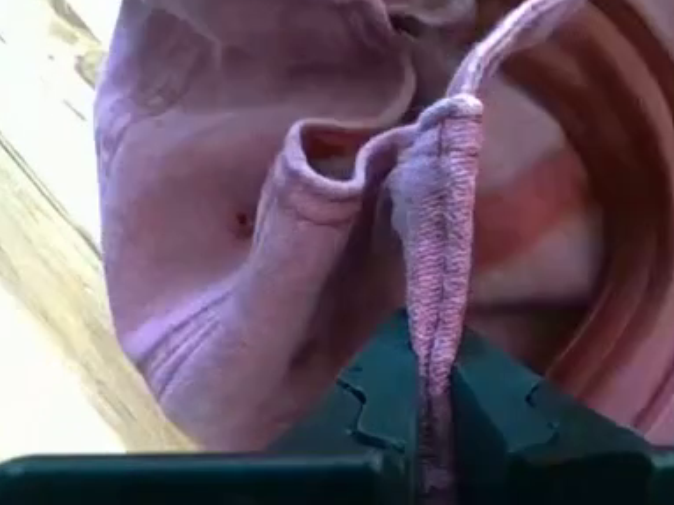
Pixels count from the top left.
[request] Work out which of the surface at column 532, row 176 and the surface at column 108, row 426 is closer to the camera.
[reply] The surface at column 532, row 176
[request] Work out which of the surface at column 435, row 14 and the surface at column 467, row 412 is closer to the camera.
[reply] The surface at column 467, row 412
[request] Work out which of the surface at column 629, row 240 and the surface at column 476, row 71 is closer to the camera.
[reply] The surface at column 476, row 71
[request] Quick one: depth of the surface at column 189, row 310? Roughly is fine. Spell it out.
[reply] One hundred thirty-two millimetres
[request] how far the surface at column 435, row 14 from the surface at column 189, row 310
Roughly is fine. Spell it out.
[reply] Eighty-six millimetres
